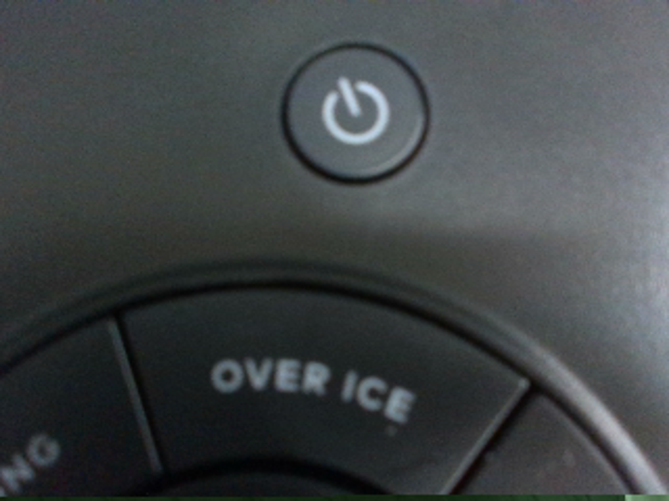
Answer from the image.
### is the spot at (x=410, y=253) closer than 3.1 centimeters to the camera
no

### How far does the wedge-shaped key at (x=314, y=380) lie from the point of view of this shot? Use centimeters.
About 5.0 centimeters from the camera.

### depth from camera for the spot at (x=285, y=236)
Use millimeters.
53 millimeters from the camera.

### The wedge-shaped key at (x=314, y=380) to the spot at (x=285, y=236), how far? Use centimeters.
I get 1.2 centimeters.

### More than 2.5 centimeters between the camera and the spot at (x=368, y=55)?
yes

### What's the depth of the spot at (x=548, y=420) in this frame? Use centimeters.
The camera is 4.9 centimeters from the spot at (x=548, y=420).

